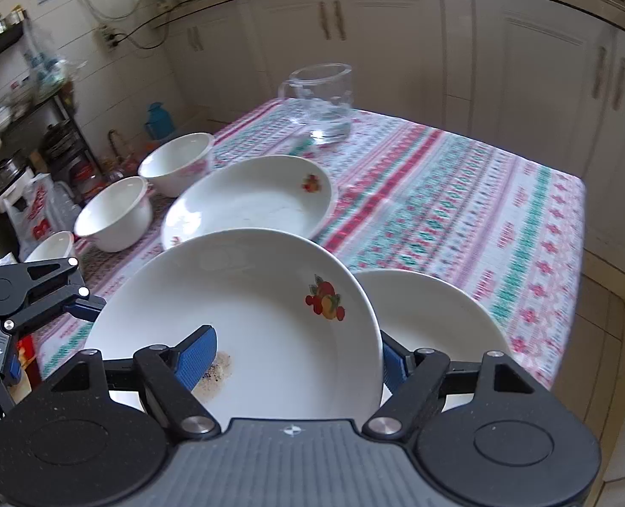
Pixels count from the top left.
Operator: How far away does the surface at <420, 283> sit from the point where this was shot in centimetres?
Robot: 20.0 centimeters
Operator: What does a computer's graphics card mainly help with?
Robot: Rendering images and video
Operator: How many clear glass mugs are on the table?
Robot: There is one clear glass mug on the table.
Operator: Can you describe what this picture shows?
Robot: A black gripper with blue pads is at a white plate in a kitchen, with more dishes and a glass mug on a table covered by a colorful patterned cloth.
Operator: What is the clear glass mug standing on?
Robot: The table with the patterned cloth
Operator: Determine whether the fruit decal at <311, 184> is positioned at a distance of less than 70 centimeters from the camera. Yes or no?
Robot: Yes
